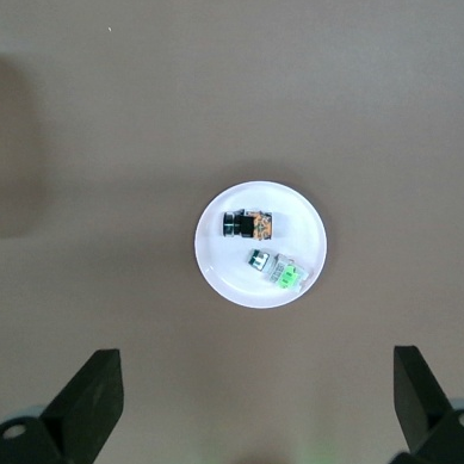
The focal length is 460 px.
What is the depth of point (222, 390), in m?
0.70
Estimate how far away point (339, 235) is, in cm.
65.8
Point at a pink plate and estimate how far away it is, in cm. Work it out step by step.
Pixel: (220, 271)
Opposite edges: (195, 245), (326, 245)
Apparent span = 326 - 195 = 131 px
True span ≈ 18.3 cm
Distance from the camera = focal length × true span / apparent span = 460 × 18.3 / 131 = 64.3 cm
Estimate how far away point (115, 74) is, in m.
0.62
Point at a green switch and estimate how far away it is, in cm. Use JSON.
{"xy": [277, 271], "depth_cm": 63.8}
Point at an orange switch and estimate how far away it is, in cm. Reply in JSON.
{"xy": [247, 223], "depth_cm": 62.4}
